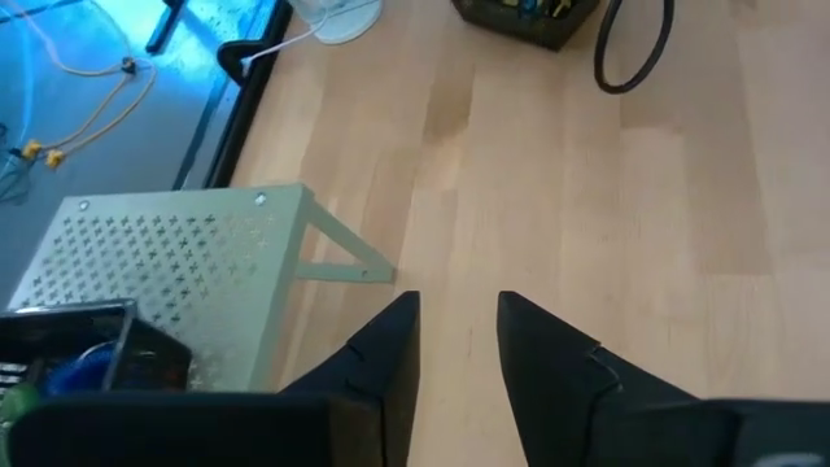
Input: Is the small black basket located at column 47, row 332 less than 300 mm away from the gripper tips or not? (yes/no)
Output: yes
